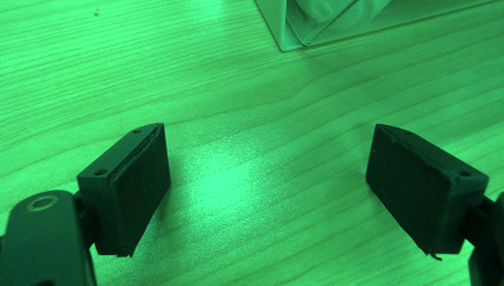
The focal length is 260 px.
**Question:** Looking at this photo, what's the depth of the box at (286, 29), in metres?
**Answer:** 0.131 metres

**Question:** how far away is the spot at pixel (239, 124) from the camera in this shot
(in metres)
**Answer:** 0.114 metres

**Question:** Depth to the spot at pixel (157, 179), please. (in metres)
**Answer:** 0.079 metres

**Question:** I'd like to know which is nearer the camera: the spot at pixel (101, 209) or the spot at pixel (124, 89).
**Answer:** the spot at pixel (101, 209)

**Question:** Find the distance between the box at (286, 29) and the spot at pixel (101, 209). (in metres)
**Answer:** 0.114 metres

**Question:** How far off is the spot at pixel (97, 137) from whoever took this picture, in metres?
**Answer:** 0.110 metres

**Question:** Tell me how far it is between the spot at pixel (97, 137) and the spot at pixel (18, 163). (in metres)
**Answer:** 0.031 metres

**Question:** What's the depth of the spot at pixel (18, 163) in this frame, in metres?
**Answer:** 0.104 metres

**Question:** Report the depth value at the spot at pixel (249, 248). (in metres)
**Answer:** 0.092 metres

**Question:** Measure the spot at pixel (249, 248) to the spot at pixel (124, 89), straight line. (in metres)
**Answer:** 0.091 metres

